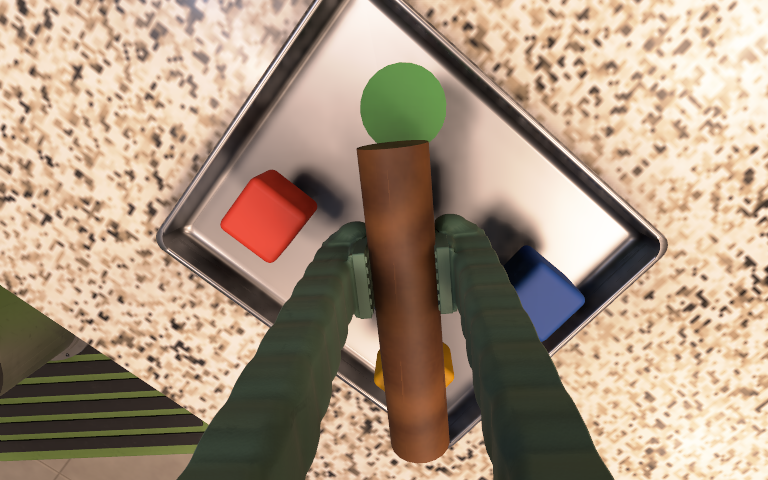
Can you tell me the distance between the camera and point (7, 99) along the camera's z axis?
11.05 inches

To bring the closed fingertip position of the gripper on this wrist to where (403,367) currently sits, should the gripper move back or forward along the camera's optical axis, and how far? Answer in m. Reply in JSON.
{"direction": "back", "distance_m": 0.021}

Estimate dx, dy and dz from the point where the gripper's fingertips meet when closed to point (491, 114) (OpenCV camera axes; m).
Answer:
(0.053, -0.084, 0.029)

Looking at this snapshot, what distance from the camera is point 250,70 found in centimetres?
26.7

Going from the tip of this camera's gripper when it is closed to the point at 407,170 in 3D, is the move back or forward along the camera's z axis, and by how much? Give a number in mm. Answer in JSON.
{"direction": "back", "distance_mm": 49}

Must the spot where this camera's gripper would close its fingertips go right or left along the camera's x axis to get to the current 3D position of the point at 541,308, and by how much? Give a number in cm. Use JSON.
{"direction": "right", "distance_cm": 7.2}

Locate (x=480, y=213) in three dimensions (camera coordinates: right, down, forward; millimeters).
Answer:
(61, -17, 280)

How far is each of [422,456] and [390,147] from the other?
156mm

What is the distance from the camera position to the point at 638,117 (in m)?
0.26

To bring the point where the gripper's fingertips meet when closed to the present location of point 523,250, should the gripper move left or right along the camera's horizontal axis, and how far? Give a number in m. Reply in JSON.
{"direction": "right", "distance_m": 0.068}

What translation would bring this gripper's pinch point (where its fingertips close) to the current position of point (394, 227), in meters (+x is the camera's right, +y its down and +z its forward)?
(-0.006, -0.015, -0.043)

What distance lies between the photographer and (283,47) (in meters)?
0.23

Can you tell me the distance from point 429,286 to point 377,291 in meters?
0.02

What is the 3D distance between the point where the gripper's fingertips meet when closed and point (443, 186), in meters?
0.07

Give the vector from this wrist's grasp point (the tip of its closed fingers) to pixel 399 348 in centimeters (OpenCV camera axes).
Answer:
(-0.3, 4.1, -2.4)

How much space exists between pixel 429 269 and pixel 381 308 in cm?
3.0

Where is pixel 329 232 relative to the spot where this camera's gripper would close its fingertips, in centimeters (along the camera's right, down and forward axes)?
(-4.6, -1.5, 5.6)

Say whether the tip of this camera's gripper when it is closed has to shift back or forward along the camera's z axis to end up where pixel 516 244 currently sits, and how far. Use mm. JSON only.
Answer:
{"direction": "forward", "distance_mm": 51}

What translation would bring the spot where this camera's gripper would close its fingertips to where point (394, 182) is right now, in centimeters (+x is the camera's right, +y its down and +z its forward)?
(-0.6, -3.4, -4.9)

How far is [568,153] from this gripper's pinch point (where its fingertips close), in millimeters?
107
